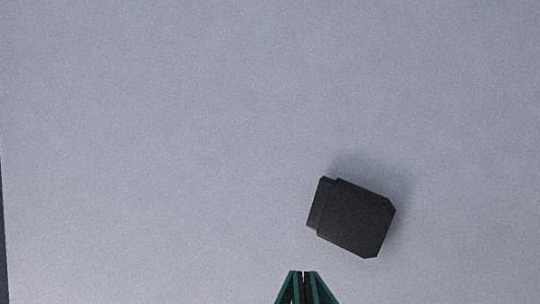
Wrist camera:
Input: Can you tell me which is farther away, the spot at pixel 431,292 or the spot at pixel 453,131?
Output: The spot at pixel 431,292
Input: Depth of the plug seen at 350,216 from the viewer? I need it in inches.
Output: 8.1 inches
Input: Who's farther from the camera here, the spot at pixel 93,247 or the spot at pixel 145,151?
Output: The spot at pixel 93,247
Input: How far does the camera sit from the spot at pixel 40,263? I need it in inches.
Output: 16.2 inches
Input: Which one is deeper in the image, the spot at pixel 149,26 or the spot at pixel 392,261?
Output: The spot at pixel 149,26
Input: If you measured straight from the plug seen at 350,216 to the spot at pixel 145,151 with a ruler, what would you get? I need it in inches.
Output: 6.5 inches
